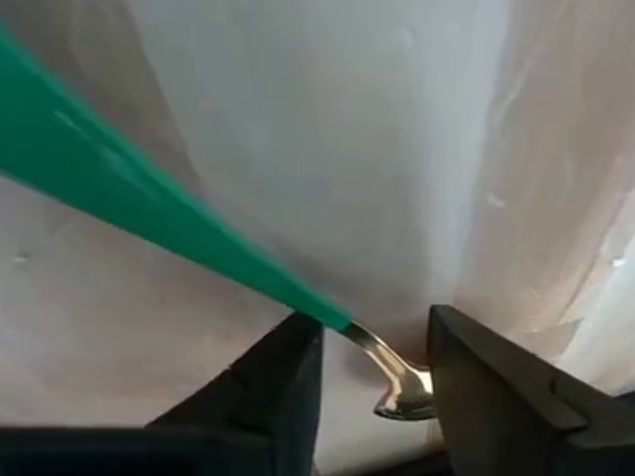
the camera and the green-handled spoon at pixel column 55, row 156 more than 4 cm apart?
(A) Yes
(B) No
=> (A)
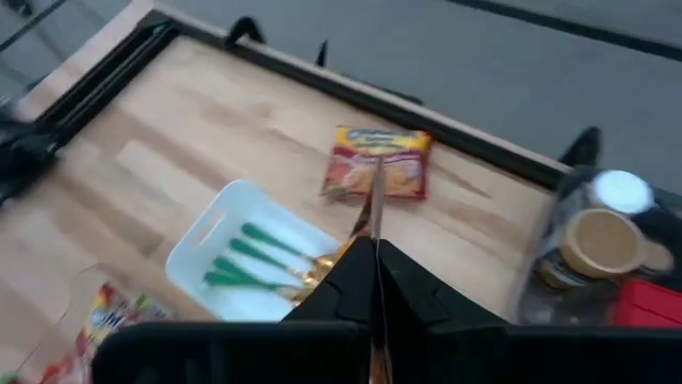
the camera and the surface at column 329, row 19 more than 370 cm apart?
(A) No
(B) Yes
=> (A)
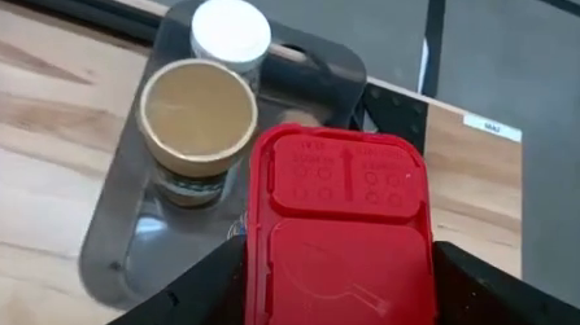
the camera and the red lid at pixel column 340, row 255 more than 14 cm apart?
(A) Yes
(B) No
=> (B)
